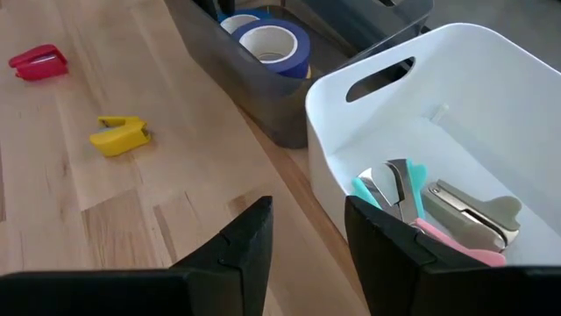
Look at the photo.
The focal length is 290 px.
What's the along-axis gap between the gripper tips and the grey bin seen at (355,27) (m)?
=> 0.211 meters
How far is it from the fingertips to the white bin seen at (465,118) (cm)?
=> 17.0 centimeters
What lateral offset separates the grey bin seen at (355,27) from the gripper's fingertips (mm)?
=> 56 millimeters to the right
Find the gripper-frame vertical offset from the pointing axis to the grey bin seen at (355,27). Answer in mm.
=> 78 millimeters up
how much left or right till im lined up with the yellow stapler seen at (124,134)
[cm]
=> 13.3 centimeters to the left
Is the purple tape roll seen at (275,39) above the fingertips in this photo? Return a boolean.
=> true
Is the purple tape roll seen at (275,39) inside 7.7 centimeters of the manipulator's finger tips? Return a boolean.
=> false
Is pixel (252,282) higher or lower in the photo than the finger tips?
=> lower
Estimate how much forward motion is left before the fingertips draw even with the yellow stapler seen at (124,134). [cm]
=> 10.8 centimeters
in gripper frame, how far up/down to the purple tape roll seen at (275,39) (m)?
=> 0.064 meters up
